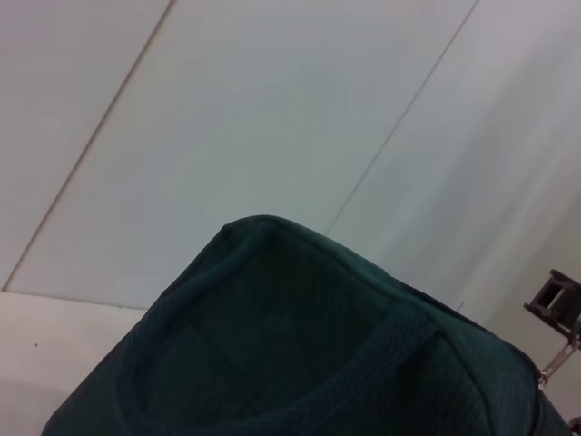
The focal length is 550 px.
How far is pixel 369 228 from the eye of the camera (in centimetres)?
81.3

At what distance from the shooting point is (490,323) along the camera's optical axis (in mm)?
1673

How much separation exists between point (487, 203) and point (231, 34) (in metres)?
0.806

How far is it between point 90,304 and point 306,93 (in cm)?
29.1

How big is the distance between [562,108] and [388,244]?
522 millimetres

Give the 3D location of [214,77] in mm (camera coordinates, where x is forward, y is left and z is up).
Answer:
(468, 59, 121)

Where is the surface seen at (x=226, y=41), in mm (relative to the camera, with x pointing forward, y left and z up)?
(457, 48, 147)

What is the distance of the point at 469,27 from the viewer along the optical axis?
2.333 ft

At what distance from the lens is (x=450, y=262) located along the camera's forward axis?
114.8 centimetres

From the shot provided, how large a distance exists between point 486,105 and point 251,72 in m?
0.511

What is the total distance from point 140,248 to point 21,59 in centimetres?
20.9

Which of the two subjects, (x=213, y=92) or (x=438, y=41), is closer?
(x=213, y=92)

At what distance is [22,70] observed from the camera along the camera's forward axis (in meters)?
0.359

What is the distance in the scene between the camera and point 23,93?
1.207 feet

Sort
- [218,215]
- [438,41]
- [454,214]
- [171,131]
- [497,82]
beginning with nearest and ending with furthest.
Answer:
[171,131] < [218,215] < [438,41] < [497,82] < [454,214]

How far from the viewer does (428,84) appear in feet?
2.346

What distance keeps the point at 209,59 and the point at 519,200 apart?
98.9cm

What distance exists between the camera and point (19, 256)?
1.423ft

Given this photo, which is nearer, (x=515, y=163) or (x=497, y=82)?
(x=497, y=82)

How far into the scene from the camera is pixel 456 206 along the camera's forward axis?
100.3 cm

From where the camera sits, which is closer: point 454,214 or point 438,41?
point 438,41

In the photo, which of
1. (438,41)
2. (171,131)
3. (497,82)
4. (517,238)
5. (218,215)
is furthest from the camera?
(517,238)

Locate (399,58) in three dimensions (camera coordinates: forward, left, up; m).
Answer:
(0.640, -0.132, 0.187)
